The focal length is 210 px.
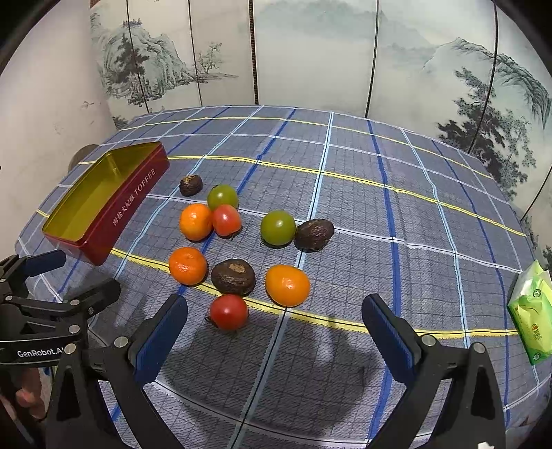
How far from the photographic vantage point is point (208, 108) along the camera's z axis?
0.590 metres

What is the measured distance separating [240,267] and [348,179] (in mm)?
218

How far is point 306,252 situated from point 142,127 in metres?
0.690

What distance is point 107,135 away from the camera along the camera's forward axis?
1.314 meters

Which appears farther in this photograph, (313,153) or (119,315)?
(313,153)

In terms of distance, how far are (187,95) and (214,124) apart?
3.060 ft

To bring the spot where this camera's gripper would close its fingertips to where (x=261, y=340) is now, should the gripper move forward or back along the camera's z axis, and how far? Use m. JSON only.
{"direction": "forward", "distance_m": 0.036}

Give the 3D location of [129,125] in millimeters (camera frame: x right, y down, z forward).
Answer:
(-555, -418, 599)

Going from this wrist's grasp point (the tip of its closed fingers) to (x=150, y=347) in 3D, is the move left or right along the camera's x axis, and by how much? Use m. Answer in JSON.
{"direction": "left", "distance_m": 0.049}

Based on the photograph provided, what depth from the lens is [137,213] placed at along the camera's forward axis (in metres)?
0.274

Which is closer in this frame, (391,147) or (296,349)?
(296,349)

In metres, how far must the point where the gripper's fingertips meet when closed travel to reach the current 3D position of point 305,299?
0.054

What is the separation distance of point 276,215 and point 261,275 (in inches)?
2.41

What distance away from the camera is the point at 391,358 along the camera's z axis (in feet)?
0.223

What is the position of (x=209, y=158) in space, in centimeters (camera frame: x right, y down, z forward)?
(-11.6, -13.7, 35.5)

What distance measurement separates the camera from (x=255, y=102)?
855mm

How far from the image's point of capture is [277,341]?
16.5 cm

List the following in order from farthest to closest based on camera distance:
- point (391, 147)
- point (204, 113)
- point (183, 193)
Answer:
point (204, 113) > point (391, 147) > point (183, 193)

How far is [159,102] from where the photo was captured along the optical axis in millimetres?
1117

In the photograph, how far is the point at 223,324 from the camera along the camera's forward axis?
6.09 inches

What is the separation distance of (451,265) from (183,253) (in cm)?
31.4

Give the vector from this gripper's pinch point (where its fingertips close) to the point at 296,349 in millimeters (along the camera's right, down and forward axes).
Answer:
(18, 61, 30)

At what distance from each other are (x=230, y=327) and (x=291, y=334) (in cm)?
5.3

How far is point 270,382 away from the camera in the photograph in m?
0.141

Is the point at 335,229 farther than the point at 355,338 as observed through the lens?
Yes

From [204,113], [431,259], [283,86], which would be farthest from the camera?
[283,86]

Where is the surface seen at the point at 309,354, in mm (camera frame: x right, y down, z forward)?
(30, 101, 156)
